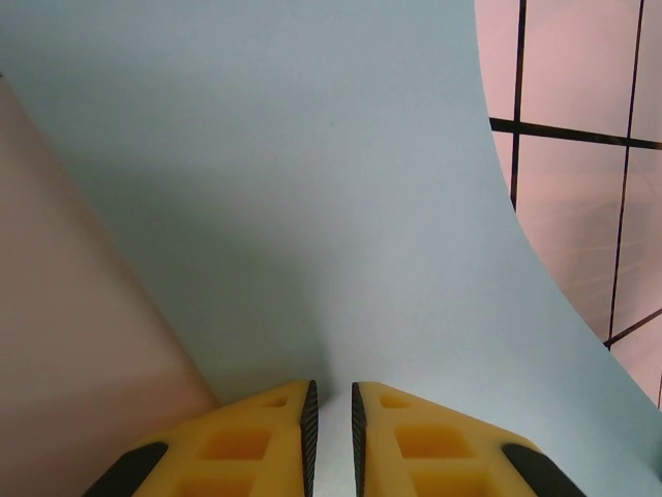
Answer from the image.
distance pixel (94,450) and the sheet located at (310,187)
about 6.3 cm
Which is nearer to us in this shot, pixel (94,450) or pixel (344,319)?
pixel (94,450)
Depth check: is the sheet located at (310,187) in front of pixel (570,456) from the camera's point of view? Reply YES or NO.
YES
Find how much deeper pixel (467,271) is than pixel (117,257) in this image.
about 5.6 cm
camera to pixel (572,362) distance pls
about 18.2 cm
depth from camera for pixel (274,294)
about 8.7 cm
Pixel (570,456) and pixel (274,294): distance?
about 19.0 cm
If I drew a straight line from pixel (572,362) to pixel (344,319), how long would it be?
about 14.0 cm
